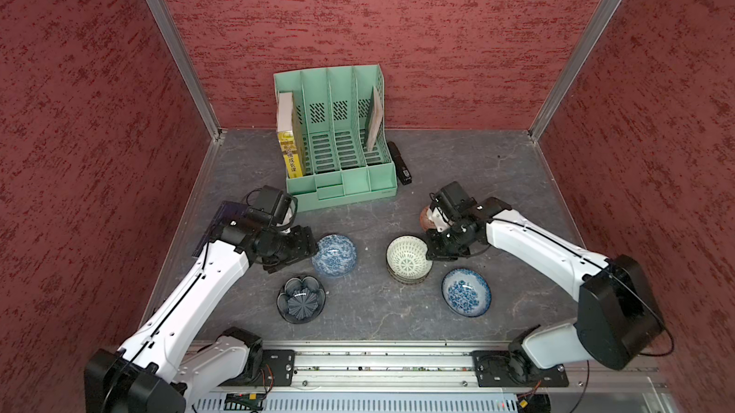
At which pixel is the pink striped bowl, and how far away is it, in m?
(419, 280), 0.820 m
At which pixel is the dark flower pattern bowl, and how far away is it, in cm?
(300, 301), 83.8 cm
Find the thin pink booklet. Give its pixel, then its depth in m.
(378, 108), 1.040 m
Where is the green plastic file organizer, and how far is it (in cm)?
(340, 125), 122.4 cm
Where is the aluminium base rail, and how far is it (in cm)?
(322, 368), 77.3 cm
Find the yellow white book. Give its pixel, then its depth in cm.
(285, 101), 93.3 cm
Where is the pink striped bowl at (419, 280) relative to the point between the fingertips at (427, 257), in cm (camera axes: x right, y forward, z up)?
-2.5, -3.0, -4.8
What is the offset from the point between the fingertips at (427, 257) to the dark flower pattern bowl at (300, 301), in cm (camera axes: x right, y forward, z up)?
-31.9, -1.1, -10.7
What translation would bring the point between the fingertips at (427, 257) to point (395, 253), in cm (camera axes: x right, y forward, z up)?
-7.9, 2.3, 0.6
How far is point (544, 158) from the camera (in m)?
1.223
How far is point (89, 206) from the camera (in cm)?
69.2
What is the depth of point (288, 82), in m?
1.040
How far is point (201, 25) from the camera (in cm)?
95.5
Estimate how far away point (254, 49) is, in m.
1.014
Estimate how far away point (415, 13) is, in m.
0.921
